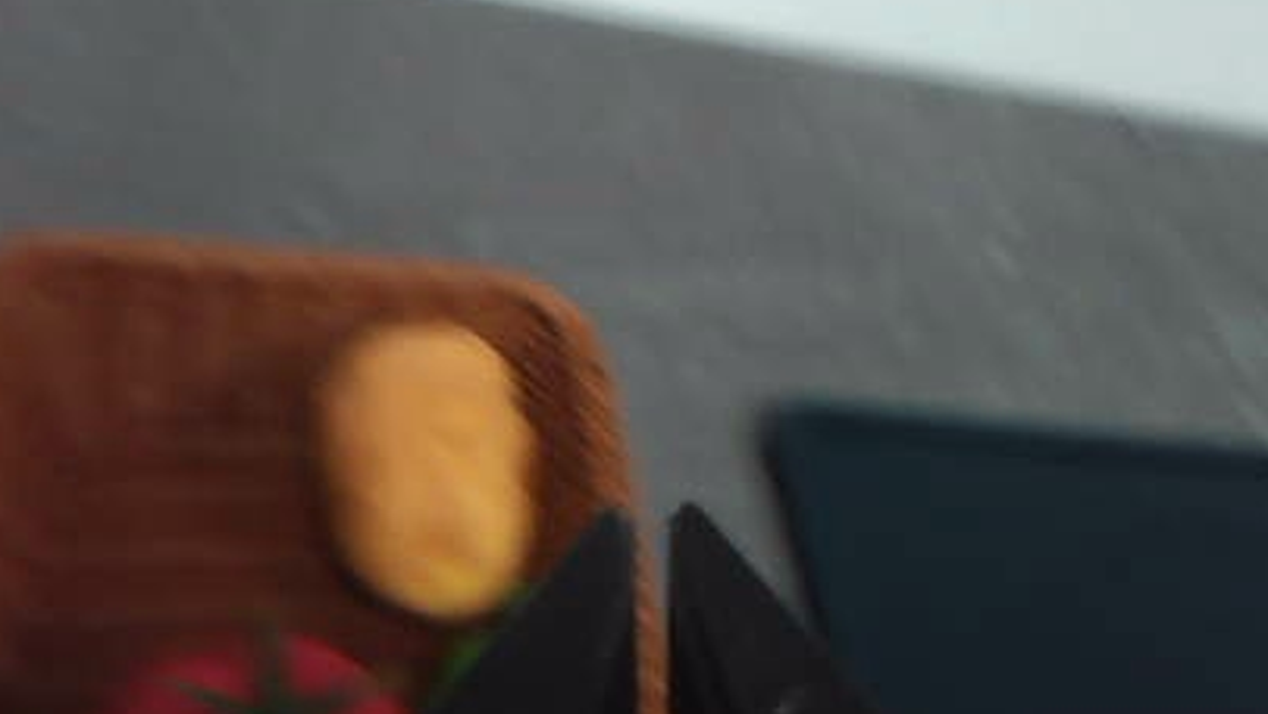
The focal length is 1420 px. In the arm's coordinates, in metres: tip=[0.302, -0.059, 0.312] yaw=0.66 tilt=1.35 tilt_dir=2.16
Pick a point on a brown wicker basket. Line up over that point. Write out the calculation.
Brown wicker basket: pixel (7, 524)
Going straight down, the gripper lands: below the picture
Offset right in the picture ≈ -0.111 m
Offset up in the picture ≈ 0.190 m
Picture right, in the arm's axes = (cos(yaw), sin(yaw)) = (cos(0.66), sin(0.66)) = (0.790, 0.613)
Picture up, in the arm's axes = (-sin(yaw), cos(yaw)) = (-0.613, 0.790)
Move = offset right · picture right + offset up · picture up = -0.111 · (0.790, 0.613) + 0.190 · (-0.613, 0.790) = (-0.204, 0.082) m
New position = tip + move = (0.302, -0.059) + (-0.204, 0.082) = (0.098, 0.023) m
Distance to move = √((-0.204)² + 0.082²) = 0.220 m
Lined up before the move (within 0.02 m)? 0.220 ≥ 0.02, so no
